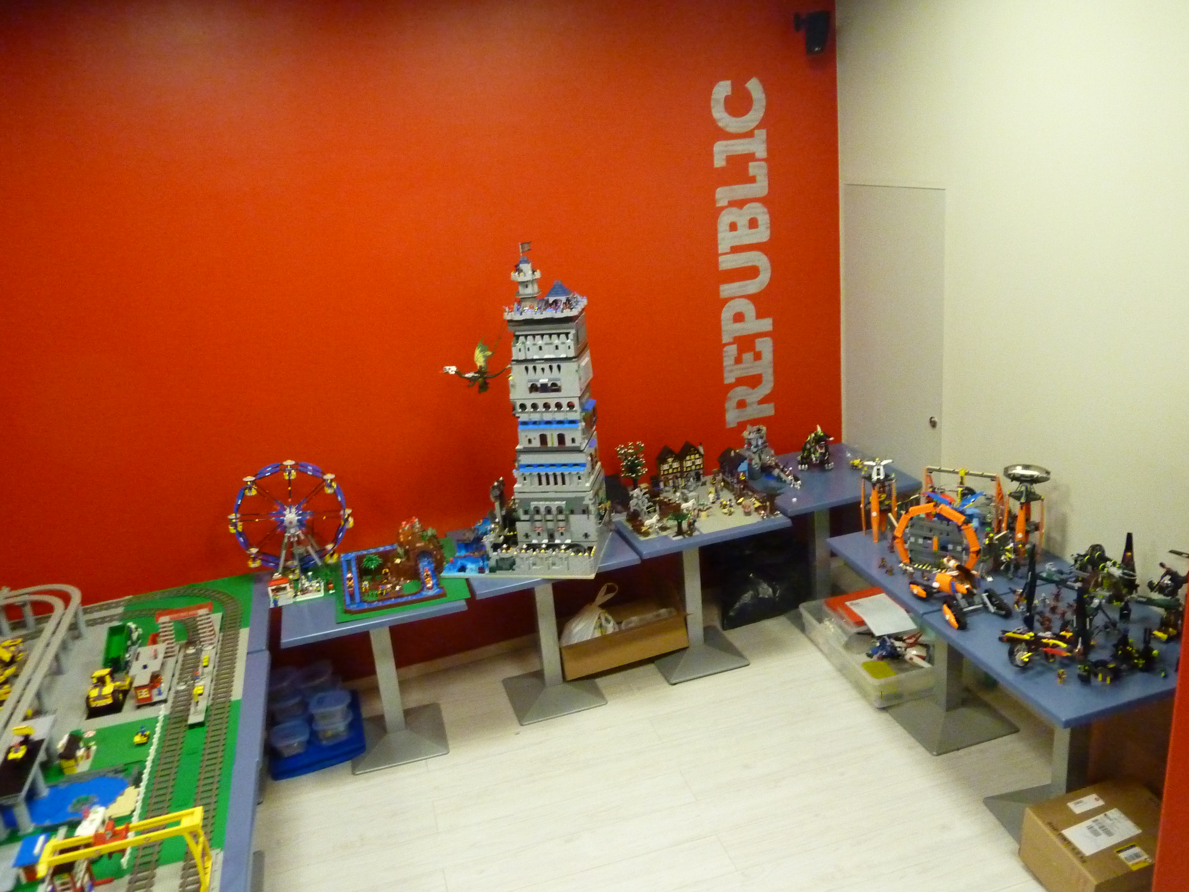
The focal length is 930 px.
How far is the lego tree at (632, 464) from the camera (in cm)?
433.2
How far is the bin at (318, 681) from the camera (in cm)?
423.7
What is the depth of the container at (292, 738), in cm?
398.8
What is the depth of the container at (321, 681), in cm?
423.7
